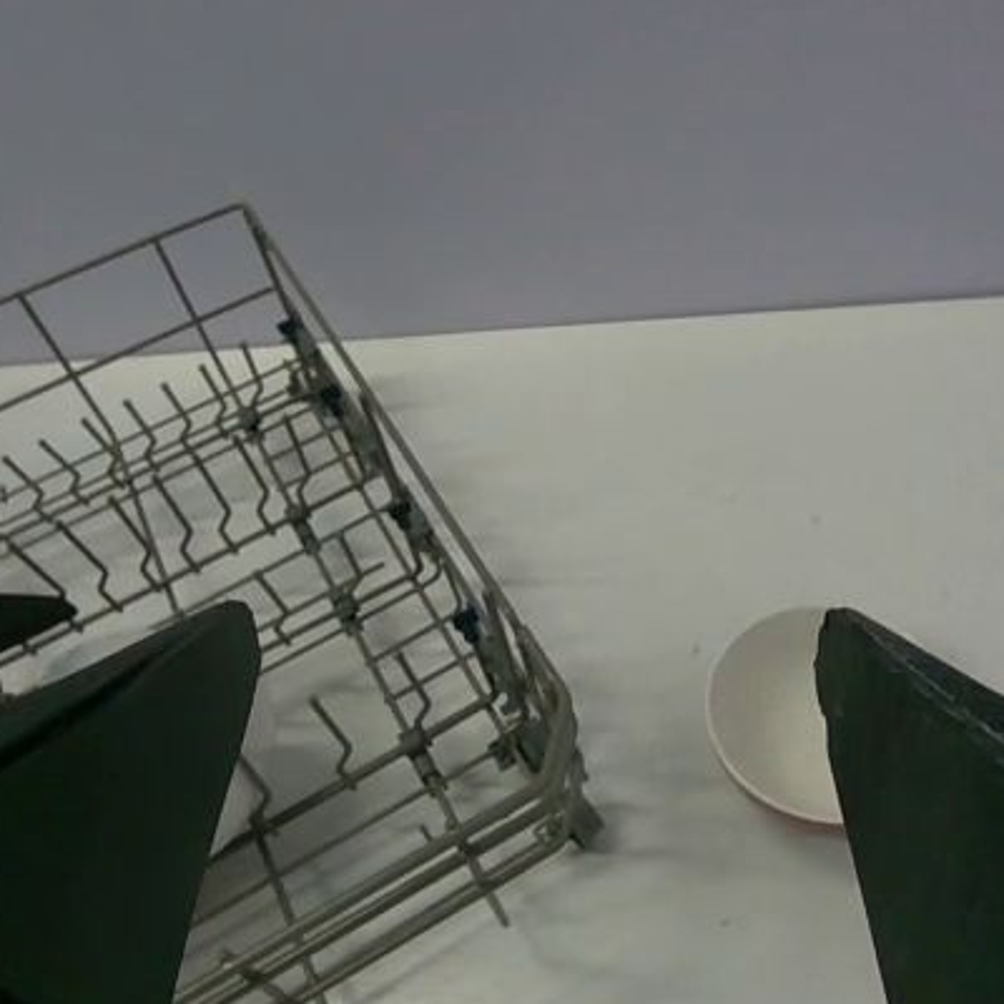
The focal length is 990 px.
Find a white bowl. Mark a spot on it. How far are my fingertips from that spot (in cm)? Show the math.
Where the fingertips would meet: pixel (530, 629), depth ≈ 14.9 cm
White bowl: pixel (764, 719), depth ≈ 51.9 cm
Ahead = object depth − fingertip depth = 51.9 − 14.9 = 37.0 cm
Right of the fingertips ≈ 10.9 cm
Down from the fingertips ≈ 9.3 cm
Straight-line distance = √(ahead² + right² + down²) = √(37.0² + 10.9² + 9.3²) = 39.7 cm
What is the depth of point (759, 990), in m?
0.45
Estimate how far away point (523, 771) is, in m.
0.51
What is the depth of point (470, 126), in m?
0.64
